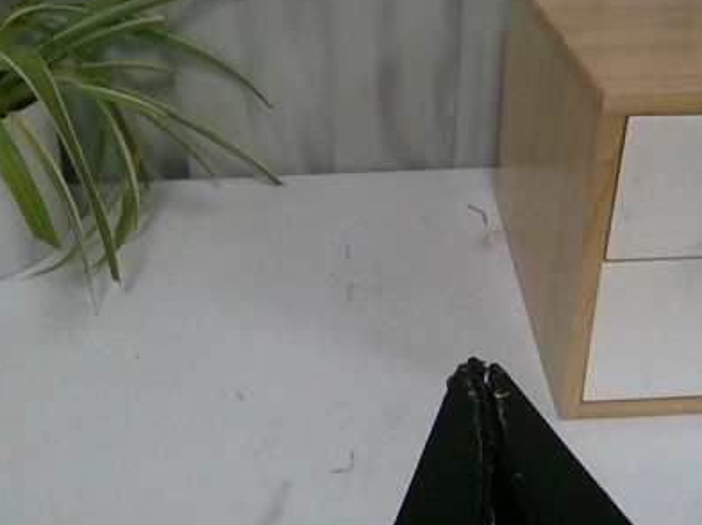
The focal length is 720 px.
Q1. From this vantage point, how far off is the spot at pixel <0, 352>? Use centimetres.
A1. roughly 49.8 centimetres

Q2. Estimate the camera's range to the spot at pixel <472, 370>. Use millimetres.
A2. roughly 96 millimetres

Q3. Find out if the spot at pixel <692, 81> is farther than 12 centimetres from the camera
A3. yes

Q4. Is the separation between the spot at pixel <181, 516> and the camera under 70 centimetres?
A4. yes

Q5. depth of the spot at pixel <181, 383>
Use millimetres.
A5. roughly 463 millimetres

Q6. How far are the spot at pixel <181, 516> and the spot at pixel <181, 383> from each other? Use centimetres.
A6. roughly 9.9 centimetres

